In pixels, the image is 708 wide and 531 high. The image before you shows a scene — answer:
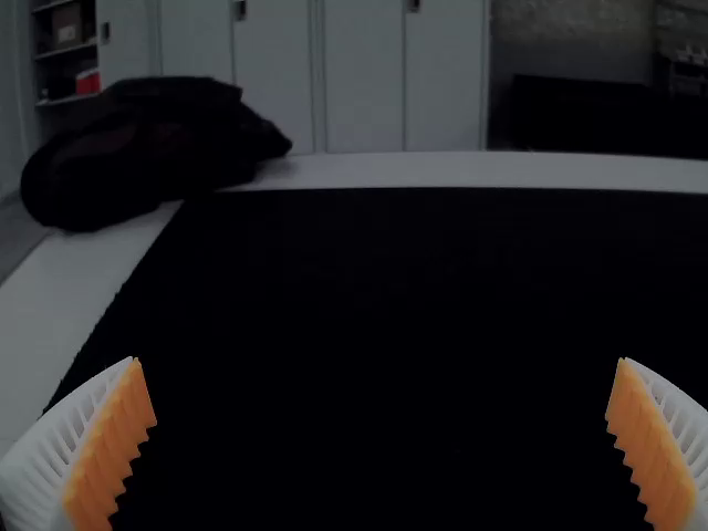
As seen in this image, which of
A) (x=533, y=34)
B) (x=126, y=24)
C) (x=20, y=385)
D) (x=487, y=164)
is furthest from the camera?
(x=533, y=34)

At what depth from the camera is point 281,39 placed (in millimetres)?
3245

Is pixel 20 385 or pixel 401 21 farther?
pixel 401 21

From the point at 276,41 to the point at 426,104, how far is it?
0.96 meters

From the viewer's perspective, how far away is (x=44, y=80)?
3.48m

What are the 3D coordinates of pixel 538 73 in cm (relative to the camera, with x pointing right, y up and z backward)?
(103.2, 137.7, -382.4)

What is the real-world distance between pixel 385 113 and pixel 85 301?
10.020 ft

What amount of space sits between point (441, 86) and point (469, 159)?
252.1 cm

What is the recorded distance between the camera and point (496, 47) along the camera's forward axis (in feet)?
12.27

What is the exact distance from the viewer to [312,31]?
3232 mm

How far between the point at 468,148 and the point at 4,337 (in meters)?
3.29

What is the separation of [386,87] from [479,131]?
24.09 inches

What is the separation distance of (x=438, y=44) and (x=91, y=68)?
2.37m

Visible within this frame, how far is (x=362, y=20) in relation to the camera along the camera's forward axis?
126.20 inches

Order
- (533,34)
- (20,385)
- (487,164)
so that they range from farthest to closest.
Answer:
(533,34)
(487,164)
(20,385)

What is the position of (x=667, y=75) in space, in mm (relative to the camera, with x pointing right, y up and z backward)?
(1949, 1389, -3582)

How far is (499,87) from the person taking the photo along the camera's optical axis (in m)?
3.87

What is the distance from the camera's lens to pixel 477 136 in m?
3.54

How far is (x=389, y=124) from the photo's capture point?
350.1cm

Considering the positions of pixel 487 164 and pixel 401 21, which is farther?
pixel 401 21

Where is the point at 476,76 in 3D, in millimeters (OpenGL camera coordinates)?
(526, 1165, -3365)

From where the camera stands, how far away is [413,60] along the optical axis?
10.895 ft
